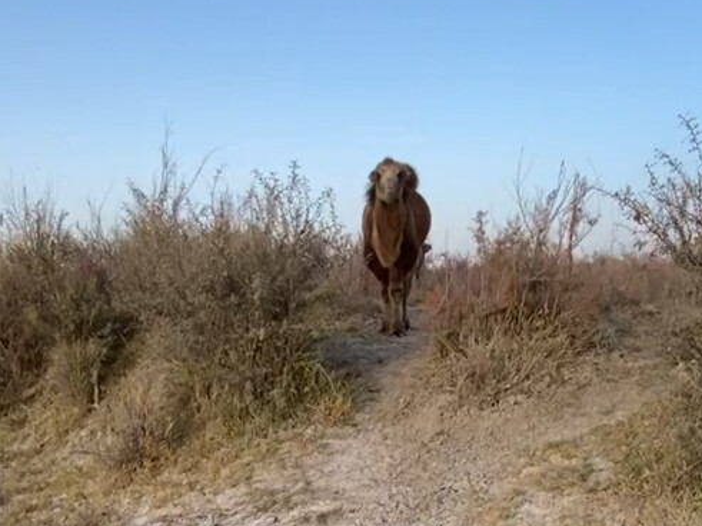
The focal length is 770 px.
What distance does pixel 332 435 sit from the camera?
6.18 metres

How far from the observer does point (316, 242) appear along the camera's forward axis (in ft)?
24.7

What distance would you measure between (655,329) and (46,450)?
570cm

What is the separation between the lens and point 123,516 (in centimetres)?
556

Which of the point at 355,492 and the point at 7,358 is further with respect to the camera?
the point at 7,358

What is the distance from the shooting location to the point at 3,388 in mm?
8639

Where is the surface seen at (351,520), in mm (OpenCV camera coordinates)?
(-1, 1628, 4841)

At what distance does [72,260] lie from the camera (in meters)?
9.40

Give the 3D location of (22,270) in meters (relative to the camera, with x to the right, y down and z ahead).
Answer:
(-3.97, 0.09, 9.18)

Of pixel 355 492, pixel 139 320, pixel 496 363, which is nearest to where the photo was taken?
pixel 355 492

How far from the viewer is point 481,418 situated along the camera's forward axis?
5.96 meters

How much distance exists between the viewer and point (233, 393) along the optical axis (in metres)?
6.66

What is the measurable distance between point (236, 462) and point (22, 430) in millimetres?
3328

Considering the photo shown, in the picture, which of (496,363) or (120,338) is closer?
(496,363)

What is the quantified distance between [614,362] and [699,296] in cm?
187

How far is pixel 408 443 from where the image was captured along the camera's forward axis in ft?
19.2

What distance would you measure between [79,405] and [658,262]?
5.75 meters

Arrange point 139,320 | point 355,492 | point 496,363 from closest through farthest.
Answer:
1. point 355,492
2. point 496,363
3. point 139,320

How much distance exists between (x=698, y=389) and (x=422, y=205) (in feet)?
17.5

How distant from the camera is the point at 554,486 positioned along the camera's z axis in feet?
15.5

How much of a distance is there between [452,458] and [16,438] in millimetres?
4913

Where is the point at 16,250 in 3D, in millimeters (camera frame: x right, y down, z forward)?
(-4177, -152, 9501)

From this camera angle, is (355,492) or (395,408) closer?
(355,492)
